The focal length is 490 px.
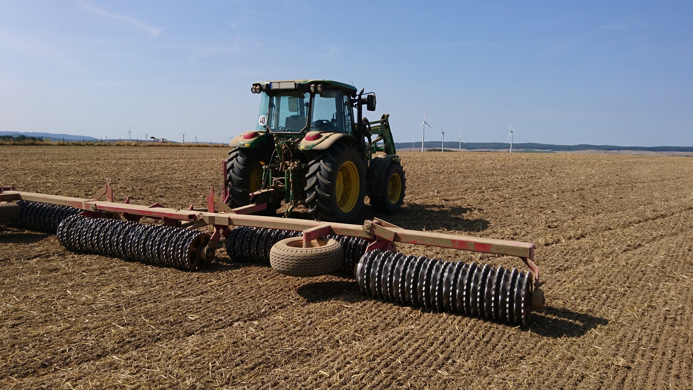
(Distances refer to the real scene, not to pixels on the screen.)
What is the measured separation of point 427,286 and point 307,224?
4.50 feet

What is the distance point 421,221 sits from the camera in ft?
26.2

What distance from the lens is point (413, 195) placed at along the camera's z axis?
37.0 ft

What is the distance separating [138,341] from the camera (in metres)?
3.34

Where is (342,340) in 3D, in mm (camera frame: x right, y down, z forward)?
(-31, 1026, 3494)

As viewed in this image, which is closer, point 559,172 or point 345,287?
point 345,287

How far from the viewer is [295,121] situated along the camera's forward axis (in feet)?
23.9

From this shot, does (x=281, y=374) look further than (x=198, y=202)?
No

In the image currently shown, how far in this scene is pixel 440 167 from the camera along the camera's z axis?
62.5 ft

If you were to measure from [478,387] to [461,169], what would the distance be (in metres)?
15.9

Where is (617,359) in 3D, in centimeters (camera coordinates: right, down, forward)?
(177, 108, 329)

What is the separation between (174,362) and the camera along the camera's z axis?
305cm

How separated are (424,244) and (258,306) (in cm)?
154

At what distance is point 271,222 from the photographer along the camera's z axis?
4951mm

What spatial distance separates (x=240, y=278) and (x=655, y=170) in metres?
21.7

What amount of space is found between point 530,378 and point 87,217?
5.18m

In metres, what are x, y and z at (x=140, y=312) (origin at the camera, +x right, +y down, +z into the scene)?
(-1.63, 0.93, 3.88)

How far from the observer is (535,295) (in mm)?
3766

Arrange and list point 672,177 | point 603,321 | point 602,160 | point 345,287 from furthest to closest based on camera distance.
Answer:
point 602,160
point 672,177
point 345,287
point 603,321

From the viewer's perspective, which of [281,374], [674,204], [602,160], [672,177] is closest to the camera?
[281,374]

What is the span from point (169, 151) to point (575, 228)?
83.5 feet

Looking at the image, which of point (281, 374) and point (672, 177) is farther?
point (672, 177)

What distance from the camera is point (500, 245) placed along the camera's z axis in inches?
162
